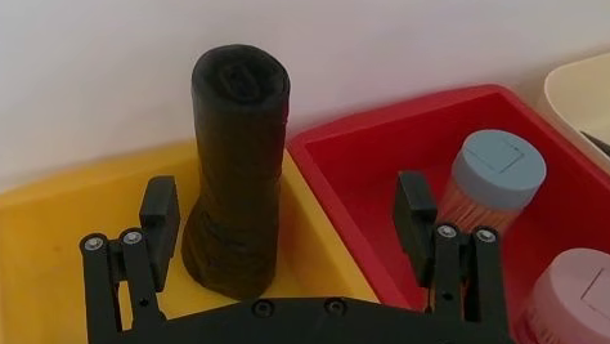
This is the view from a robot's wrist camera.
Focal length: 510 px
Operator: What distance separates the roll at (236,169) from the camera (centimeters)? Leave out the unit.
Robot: 23
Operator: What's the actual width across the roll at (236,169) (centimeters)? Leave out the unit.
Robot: 4
